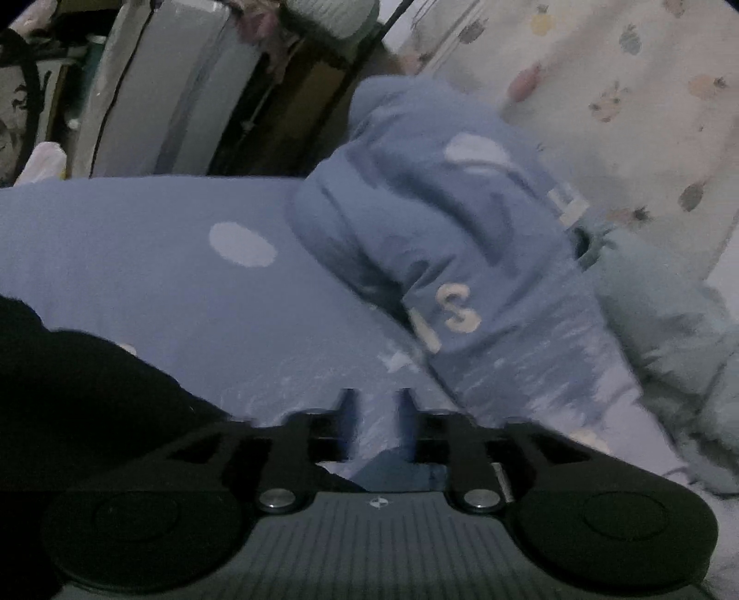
Tell me which of pixel column 335, row 63 and pixel column 270, row 41 is more distant from the lens. Reply in plain English. -> Pixel column 335, row 63 sits farther back.
Depth estimate for pixel column 440, row 59, please. Reply in plain English. -> The depth is 81.3 centimeters.
Please tell me the depth of pixel column 639, row 327 as seen from the camera. Reply in plain English. -> 36.9 centimeters or so.
How far apart, point to point, are pixel column 440, row 59 and pixel column 639, row 327? Reply in plain English. -> Close to 91.3 centimeters.
Determine the distance from pixel column 366, row 33 to pixel column 210, row 42. Reply in plain English. -> Roughly 32.3 centimeters in a straight line.
Can you tell how far pixel column 630, row 508 is from the camera? Reply in plain English. -> Close to 4.5 centimeters.
